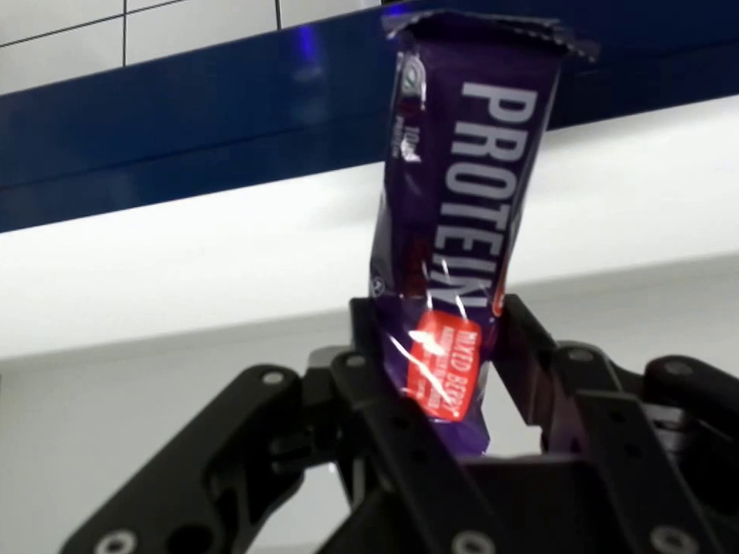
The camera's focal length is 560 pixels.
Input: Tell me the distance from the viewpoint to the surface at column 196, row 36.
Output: 67.3 cm
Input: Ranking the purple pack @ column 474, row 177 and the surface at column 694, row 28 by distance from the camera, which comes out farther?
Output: the surface at column 694, row 28
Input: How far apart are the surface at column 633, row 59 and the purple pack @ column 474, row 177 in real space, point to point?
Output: 11.6 cm
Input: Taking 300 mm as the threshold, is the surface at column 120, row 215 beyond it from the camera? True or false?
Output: false
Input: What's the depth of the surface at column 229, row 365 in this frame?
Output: 53.0 cm
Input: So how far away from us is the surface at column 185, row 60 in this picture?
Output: 24.4 cm
